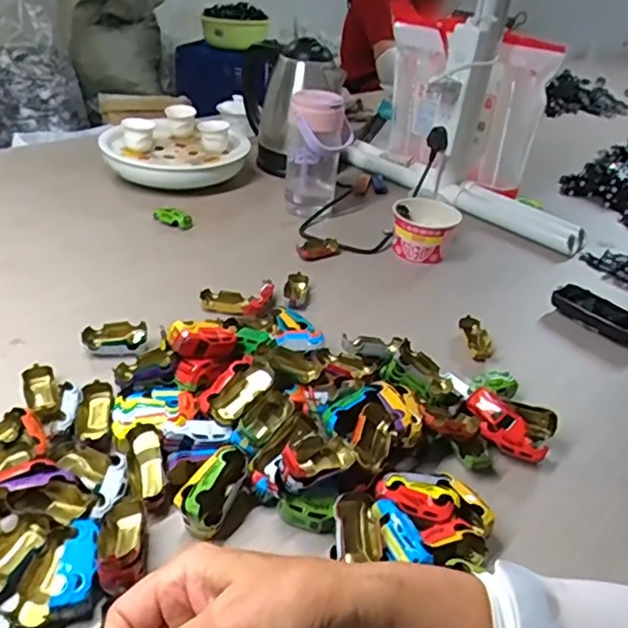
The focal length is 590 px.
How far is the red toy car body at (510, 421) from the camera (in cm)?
55.0
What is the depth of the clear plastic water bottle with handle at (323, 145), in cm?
92.6
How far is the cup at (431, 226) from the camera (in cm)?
86.5
